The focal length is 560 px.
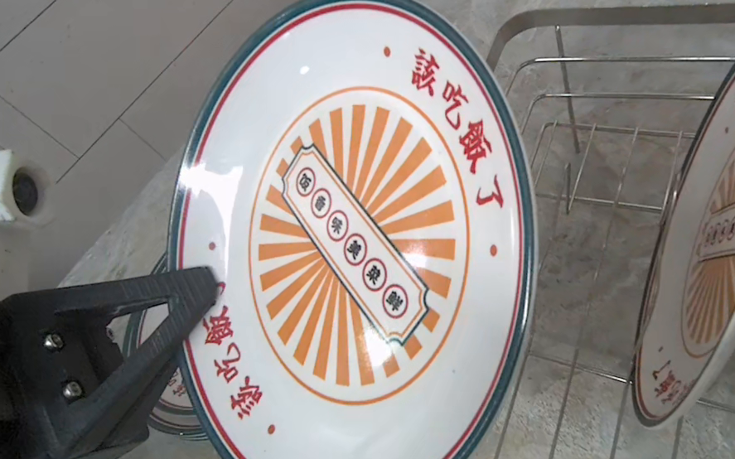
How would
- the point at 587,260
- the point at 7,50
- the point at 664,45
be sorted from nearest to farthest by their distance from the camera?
the point at 587,260 → the point at 664,45 → the point at 7,50

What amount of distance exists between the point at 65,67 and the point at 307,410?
1.857 ft

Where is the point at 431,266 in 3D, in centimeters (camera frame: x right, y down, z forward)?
(2.3, 1.2, 19.3)

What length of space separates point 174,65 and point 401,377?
2.043ft

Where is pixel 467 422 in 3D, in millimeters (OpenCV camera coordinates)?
(32, 55, 170)

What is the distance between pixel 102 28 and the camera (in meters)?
0.659

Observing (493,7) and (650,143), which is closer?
(650,143)

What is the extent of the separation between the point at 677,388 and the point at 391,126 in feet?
0.549

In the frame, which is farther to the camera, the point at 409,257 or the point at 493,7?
the point at 493,7

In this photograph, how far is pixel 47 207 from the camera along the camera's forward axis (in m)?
0.308

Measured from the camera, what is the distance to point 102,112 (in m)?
0.687

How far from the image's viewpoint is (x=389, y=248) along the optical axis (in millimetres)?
205

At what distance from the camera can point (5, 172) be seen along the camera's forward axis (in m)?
0.282

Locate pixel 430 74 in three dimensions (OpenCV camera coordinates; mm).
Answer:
(22, -50, 190)

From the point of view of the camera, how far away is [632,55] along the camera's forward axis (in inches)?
17.47

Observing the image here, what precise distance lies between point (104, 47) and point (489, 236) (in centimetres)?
62.3

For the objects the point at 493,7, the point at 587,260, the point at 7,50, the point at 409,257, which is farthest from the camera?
the point at 7,50

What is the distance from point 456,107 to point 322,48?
0.070 meters

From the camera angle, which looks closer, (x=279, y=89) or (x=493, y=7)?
(x=279, y=89)

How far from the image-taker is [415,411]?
0.627 ft

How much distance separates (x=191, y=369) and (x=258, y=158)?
0.291ft

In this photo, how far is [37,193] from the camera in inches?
11.94

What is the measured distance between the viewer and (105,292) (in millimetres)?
260
